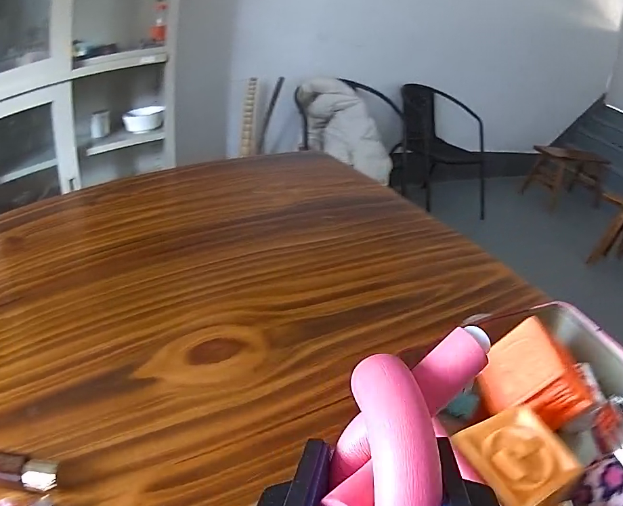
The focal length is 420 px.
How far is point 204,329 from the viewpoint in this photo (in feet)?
1.062

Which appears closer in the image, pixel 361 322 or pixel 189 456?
pixel 189 456

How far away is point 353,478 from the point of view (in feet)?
0.277

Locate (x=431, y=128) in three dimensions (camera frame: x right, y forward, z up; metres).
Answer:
(0.684, 2.378, 0.775)

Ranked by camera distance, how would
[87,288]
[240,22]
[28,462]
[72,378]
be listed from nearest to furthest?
1. [28,462]
2. [72,378]
3. [87,288]
4. [240,22]

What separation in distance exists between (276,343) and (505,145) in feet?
10.714

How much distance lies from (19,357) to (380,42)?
2272 mm

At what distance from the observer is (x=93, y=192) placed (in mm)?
583

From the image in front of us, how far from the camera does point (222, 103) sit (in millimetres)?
1873

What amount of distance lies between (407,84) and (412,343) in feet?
7.597

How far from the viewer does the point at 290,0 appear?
175.2cm

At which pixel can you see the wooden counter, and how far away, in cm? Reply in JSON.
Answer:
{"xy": [135, 299], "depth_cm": 35.5}

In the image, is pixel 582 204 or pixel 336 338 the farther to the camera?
pixel 582 204

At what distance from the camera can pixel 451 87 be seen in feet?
8.132

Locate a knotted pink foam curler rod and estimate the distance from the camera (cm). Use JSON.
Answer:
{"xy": [392, 462], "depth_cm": 7.7}

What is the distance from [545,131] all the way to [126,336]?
3.793 meters

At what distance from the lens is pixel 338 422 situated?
251 mm

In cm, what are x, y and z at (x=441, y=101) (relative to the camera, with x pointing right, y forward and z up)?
(76.6, 243.3, 98.4)

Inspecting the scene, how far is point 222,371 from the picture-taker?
0.285 meters
